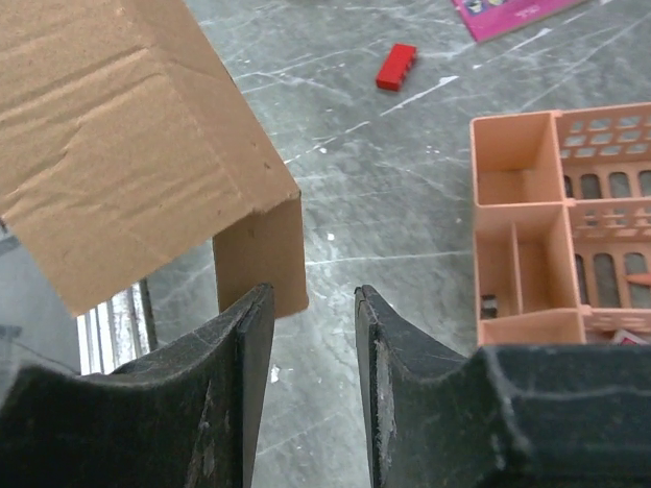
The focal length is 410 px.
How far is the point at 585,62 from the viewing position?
43.0 cm

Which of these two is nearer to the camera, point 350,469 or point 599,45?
point 350,469

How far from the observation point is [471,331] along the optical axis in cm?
36.6

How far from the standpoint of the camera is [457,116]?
1.475ft

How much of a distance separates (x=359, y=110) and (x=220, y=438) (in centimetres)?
45.4

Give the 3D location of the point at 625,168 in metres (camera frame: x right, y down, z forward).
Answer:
(0.279, -0.070, 0.373)

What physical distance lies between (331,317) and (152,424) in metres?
0.35

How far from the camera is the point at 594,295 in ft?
1.13

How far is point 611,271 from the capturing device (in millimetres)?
349

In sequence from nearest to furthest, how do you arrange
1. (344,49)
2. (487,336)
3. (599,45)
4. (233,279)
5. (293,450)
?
(233,279) < (487,336) < (293,450) < (599,45) < (344,49)

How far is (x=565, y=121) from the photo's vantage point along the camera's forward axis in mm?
329

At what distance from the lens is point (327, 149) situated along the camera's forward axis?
0.48 meters

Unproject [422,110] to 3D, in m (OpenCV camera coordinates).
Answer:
(0.110, -0.153, 0.466)

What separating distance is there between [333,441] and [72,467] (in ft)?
1.18

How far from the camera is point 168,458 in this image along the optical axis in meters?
0.06

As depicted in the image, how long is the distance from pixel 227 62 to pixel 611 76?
0.48 metres

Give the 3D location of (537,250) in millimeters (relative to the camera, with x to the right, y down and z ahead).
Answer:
(191, 6, 365)

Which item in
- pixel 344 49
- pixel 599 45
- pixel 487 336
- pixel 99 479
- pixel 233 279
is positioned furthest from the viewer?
pixel 344 49

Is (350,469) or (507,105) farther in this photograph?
(507,105)

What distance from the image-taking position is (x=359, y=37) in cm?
53.4

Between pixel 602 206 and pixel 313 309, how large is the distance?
26.4 cm

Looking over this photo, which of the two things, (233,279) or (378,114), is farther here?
(378,114)

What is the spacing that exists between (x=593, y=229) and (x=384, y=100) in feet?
0.87
